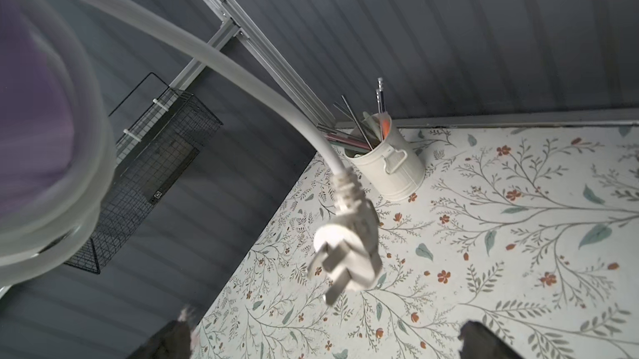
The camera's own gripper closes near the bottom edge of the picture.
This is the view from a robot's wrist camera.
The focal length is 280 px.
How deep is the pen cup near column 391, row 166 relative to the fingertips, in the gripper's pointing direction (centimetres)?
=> 33.5 cm
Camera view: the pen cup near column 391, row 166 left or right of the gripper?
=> Right
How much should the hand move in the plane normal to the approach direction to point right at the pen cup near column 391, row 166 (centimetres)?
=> 9.5 cm right and 9.1 cm down
